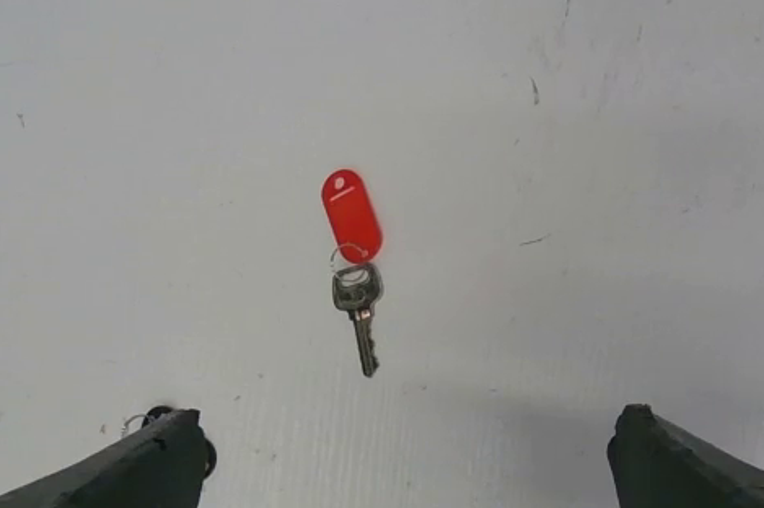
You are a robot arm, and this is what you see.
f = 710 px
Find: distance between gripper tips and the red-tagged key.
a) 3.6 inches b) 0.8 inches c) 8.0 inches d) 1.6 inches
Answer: c) 8.0 inches
